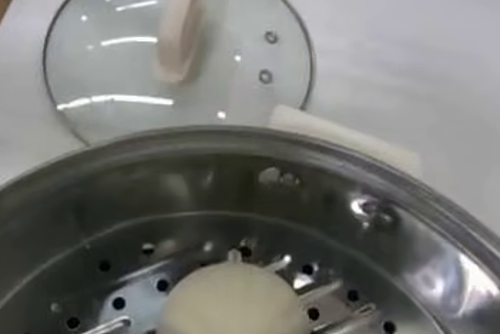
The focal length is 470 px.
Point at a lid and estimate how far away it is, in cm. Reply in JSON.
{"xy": [124, 57], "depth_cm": 49.7}
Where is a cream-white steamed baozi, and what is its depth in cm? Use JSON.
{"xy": [228, 310], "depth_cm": 23.6}
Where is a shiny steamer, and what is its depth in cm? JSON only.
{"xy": [462, 289], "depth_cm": 20.9}
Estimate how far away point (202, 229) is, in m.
0.259
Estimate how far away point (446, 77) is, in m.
0.522
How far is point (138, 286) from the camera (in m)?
0.250
